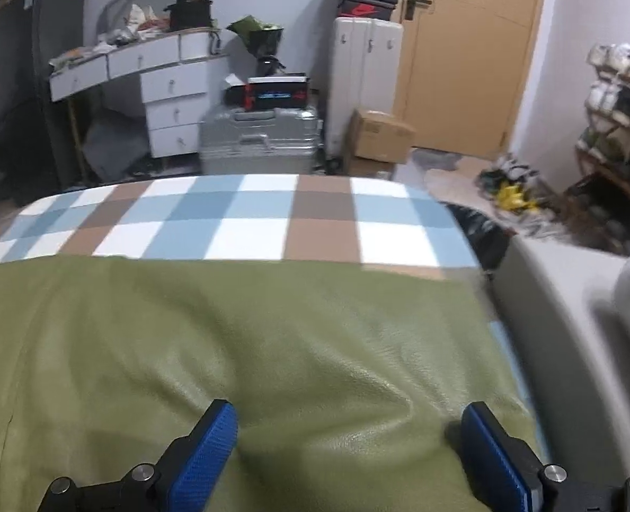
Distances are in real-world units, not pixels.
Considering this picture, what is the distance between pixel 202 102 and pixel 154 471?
1486 mm

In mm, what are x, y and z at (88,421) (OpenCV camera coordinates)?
(-102, 65, 104)

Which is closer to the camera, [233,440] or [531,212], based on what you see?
[233,440]

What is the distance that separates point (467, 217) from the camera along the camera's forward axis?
61.8 cm

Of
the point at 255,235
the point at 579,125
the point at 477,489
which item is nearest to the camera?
the point at 477,489

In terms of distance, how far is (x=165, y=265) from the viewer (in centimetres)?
17.3

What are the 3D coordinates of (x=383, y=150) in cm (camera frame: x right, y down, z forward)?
(22.0, -35.9, 103.9)

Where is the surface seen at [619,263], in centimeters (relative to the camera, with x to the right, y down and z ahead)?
(23.8, -0.7, 17.6)

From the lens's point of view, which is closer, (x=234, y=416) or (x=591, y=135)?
(x=234, y=416)

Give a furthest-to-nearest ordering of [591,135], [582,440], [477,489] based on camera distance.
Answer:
[591,135] → [582,440] → [477,489]

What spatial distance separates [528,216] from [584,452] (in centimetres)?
112.3

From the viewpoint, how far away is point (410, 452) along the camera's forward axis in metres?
0.089

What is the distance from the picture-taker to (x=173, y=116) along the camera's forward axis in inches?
50.89

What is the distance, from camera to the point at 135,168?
1445mm

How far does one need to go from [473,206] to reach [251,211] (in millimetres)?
1136

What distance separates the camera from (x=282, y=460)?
0.090 meters

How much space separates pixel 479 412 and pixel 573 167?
1611mm

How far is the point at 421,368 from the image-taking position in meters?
0.124

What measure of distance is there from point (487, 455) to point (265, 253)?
7.92 inches

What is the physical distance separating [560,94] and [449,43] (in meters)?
0.639

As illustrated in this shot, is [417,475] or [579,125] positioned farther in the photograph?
[579,125]

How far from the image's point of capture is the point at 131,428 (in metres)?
0.104

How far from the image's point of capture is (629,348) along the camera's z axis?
0.361 ft
